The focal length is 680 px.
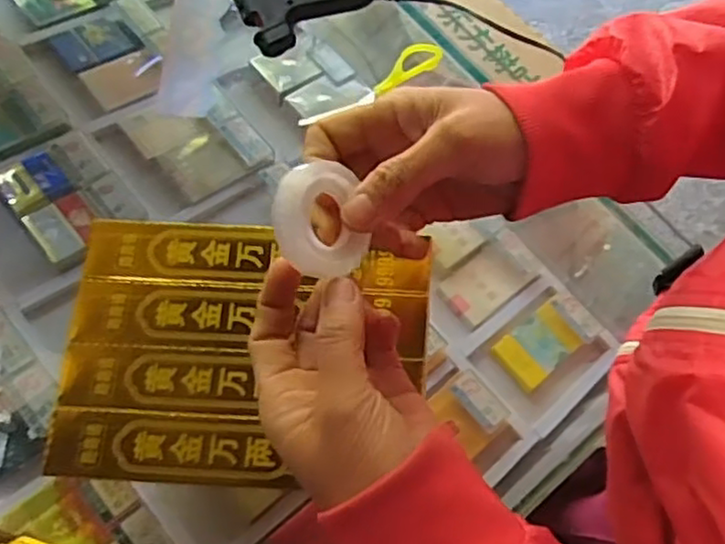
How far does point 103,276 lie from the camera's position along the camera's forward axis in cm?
47.0

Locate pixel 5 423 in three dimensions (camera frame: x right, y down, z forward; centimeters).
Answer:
(-27.4, 11.7, 54.7)

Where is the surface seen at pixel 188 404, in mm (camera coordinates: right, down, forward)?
(-110, 85, 444)

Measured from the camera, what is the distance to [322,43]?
2.470 ft

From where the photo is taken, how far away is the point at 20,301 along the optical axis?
0.59 metres

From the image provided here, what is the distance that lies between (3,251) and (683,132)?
572mm

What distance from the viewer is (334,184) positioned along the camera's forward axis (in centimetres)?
30.5

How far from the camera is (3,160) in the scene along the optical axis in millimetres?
641

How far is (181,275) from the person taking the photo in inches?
18.35

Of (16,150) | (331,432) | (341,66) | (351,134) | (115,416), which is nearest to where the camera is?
(331,432)

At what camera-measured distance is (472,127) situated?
11.43 inches

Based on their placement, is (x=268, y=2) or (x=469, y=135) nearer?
(x=469, y=135)

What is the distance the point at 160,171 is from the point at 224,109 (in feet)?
0.30

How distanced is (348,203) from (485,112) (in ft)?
0.24

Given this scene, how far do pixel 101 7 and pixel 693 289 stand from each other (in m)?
0.68

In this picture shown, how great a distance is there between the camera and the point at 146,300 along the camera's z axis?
463 millimetres

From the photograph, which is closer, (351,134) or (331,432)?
(331,432)

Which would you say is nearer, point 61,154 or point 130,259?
point 130,259

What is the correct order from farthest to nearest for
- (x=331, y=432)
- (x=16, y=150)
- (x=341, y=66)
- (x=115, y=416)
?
(x=341, y=66)
(x=16, y=150)
(x=115, y=416)
(x=331, y=432)

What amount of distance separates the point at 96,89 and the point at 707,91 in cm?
59.4

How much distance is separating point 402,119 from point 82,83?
506 millimetres

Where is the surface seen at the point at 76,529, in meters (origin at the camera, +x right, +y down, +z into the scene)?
(-0.206, 0.187, 0.511)

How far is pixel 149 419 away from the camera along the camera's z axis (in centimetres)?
44.2
